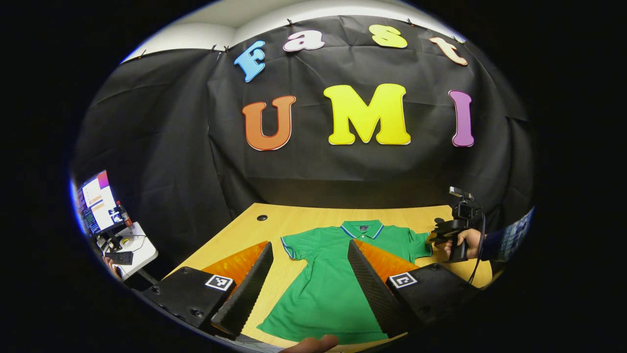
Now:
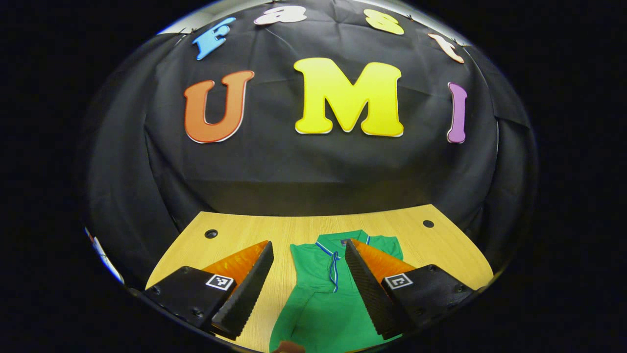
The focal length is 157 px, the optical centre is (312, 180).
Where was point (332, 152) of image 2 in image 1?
[355, 157]
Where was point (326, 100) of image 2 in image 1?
[349, 119]
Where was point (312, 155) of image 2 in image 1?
[341, 160]
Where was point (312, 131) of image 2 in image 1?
[341, 142]
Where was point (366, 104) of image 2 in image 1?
[379, 120]
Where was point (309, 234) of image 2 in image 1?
[337, 220]
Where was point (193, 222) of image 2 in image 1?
[246, 209]
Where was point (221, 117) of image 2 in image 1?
[274, 132]
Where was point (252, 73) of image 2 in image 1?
[294, 98]
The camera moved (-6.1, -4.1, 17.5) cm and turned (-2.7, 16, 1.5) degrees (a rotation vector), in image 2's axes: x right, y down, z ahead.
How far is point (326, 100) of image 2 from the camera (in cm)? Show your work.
In image 1: (349, 119)
Lens distortion: too large to triangulate
Depth ≈ 39.6 cm
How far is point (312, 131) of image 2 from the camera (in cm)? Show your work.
In image 1: (341, 142)
Lens distortion: too large to triangulate
Depth ≈ 43.0 cm
